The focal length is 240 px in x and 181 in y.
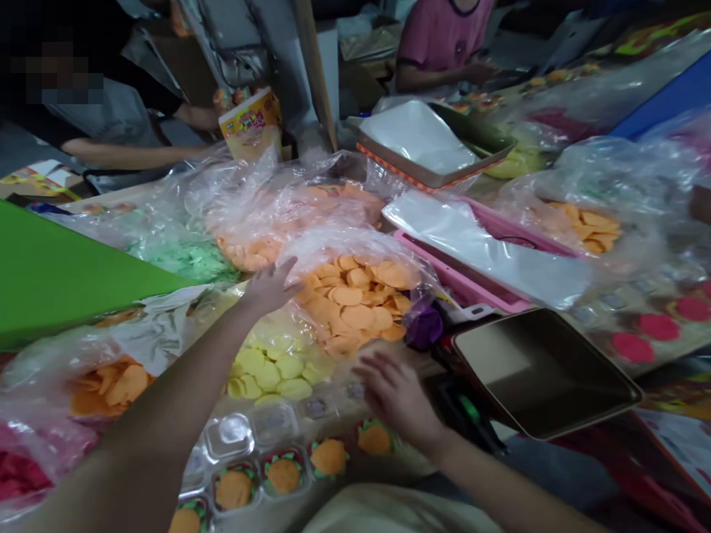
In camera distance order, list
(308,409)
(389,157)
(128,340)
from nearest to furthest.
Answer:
1. (128,340)
2. (308,409)
3. (389,157)

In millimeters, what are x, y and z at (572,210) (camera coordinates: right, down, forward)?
(524, -183, 646)

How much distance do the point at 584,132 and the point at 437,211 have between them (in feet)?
1.918

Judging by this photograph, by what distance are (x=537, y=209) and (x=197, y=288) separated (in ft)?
2.748

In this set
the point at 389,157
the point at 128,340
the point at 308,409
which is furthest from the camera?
the point at 389,157

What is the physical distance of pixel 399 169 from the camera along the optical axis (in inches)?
20.67

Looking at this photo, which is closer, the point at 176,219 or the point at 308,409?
the point at 308,409

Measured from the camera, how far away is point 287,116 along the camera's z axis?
0.905 metres

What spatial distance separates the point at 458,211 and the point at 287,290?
0.418m

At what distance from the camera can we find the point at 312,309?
0.450m

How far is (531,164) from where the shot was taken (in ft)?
2.661

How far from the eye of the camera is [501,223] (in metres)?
0.539

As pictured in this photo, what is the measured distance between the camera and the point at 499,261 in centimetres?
47.5

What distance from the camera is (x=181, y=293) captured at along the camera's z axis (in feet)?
1.360

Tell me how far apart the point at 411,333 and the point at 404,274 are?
0.561ft

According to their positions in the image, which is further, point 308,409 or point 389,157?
point 389,157

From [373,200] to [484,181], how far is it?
17.14 inches

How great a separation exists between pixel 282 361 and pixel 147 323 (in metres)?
0.259

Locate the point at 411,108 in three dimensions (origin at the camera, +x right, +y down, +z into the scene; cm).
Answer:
(12.6, -48.0, 56.3)

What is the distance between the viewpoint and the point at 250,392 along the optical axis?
1.512ft

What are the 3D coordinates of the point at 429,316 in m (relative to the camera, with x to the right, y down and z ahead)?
(0.155, 0.142, 0.531)

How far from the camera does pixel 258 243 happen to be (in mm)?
567

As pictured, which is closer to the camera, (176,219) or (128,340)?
(128,340)
